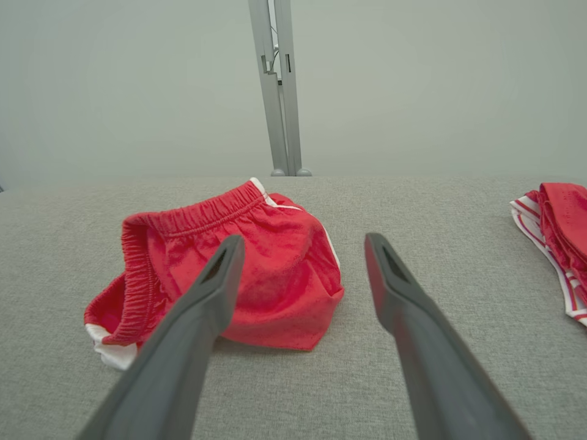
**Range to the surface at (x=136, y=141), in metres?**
approx. 0.811 m

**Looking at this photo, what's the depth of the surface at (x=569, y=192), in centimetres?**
approx. 27.2 cm

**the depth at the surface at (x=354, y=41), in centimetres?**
approx. 59.4 cm

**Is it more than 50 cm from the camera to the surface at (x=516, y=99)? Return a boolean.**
true

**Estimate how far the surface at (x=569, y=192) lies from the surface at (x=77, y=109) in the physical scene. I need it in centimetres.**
approx. 101.2 cm

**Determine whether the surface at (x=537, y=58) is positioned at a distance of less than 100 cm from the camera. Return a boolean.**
true

